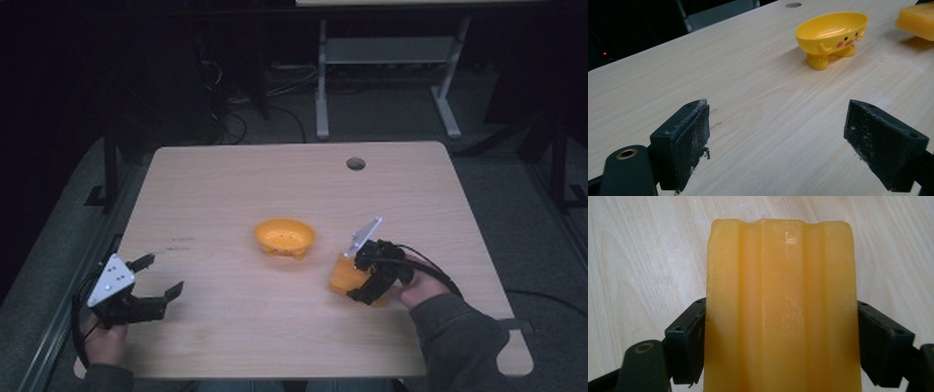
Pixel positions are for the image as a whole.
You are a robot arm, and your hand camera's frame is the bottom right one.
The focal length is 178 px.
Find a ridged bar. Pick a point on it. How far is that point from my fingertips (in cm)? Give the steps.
Where the fingertips would meet: at (774, 304), depth: about 11.2 cm
Ridged bar: at (780, 310), depth: about 7.4 cm
Ahead = object depth - fingertip depth = 7.4 - 11.2 = -3.8 cm
Right of the fingertips: about -0.1 cm
Down from the fingertips: about 0.0 cm
Distance = sqrt(ahead^2 + right^2 + down^2) = sqrt((-3.8)^2 + (-0.1)^2 + 0.0^2) = 3.8 cm
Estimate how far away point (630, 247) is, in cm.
13.8
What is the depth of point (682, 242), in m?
0.140
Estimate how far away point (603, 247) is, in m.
0.137
